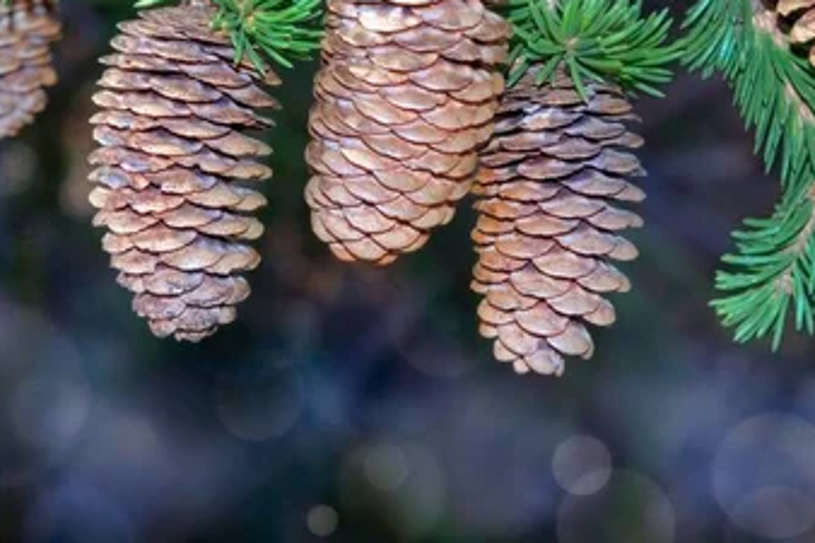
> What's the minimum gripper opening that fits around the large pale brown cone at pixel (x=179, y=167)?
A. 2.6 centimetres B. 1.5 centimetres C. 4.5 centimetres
A
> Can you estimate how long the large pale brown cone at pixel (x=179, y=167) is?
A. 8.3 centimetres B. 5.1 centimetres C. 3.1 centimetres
B
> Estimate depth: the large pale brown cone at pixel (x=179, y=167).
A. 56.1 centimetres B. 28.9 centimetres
B
